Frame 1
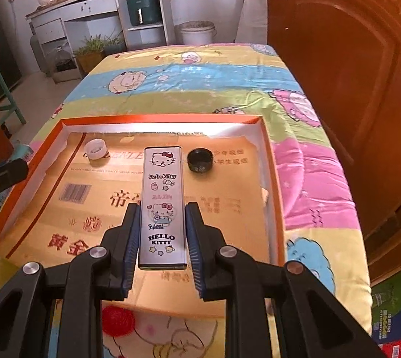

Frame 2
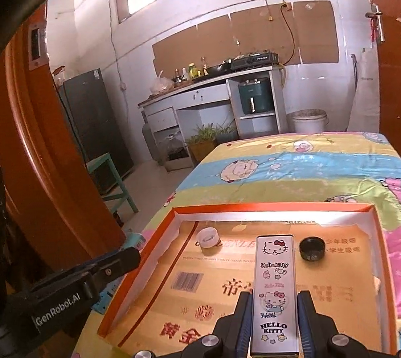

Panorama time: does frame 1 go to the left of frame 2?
no
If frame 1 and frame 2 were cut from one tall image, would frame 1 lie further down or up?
down
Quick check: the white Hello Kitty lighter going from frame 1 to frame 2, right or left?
right
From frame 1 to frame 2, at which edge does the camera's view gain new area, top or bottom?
top
